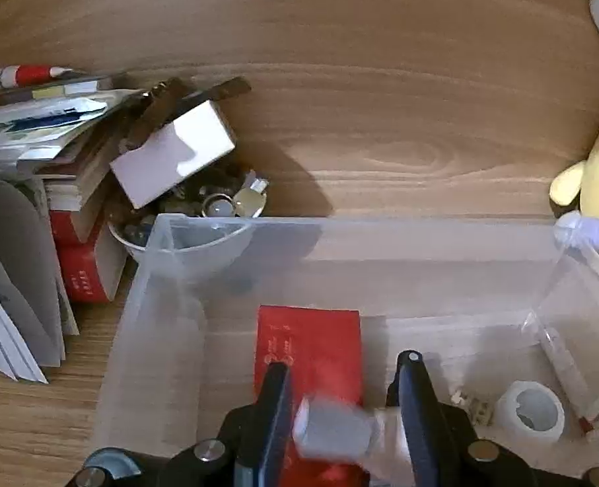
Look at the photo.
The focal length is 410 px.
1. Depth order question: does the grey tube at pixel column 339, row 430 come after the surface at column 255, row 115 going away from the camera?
no
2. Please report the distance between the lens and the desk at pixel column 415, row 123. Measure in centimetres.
around 30.7 cm
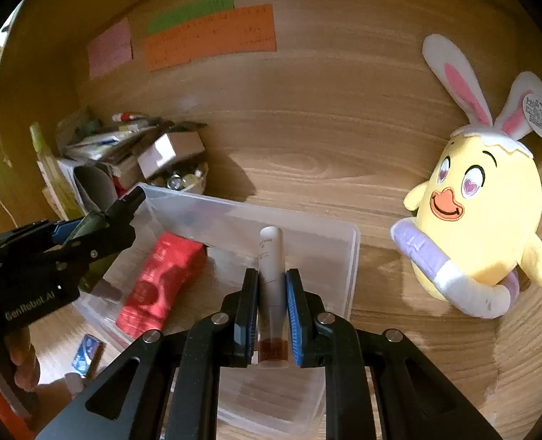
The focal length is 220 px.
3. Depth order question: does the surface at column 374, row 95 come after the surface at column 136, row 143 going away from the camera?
no
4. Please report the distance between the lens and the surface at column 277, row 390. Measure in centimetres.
around 14.1 cm
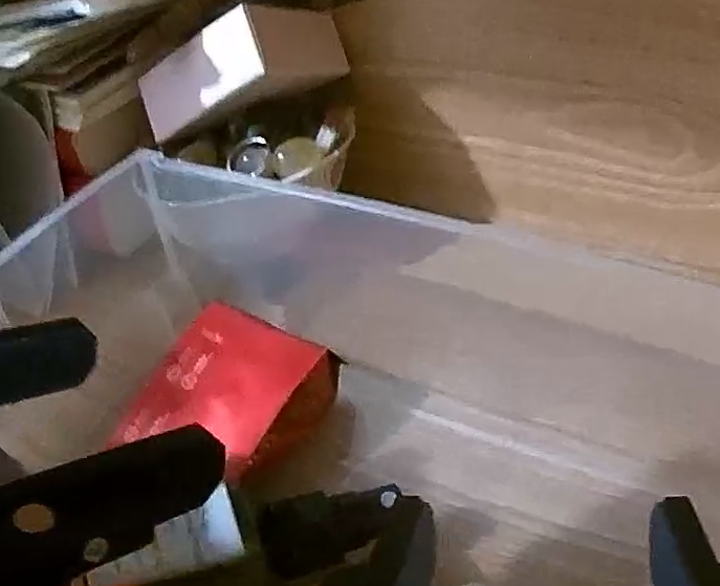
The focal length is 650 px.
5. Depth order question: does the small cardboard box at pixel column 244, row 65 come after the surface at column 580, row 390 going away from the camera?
yes
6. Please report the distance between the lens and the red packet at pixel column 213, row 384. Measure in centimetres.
around 21.5 cm
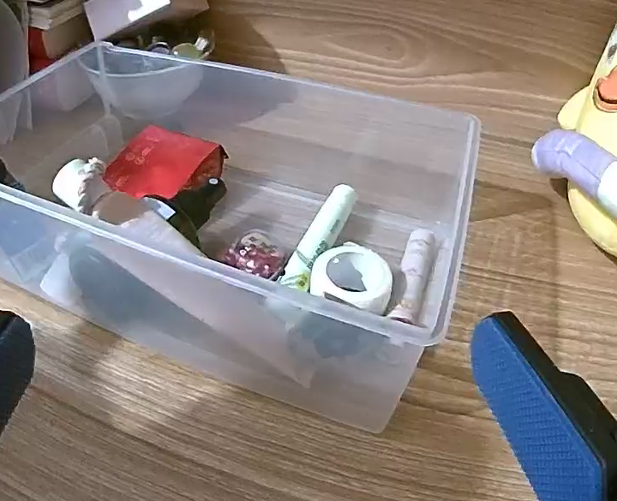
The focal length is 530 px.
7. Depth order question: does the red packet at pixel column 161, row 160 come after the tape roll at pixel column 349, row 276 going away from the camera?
yes
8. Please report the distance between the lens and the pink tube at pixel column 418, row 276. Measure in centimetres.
around 26.3 cm
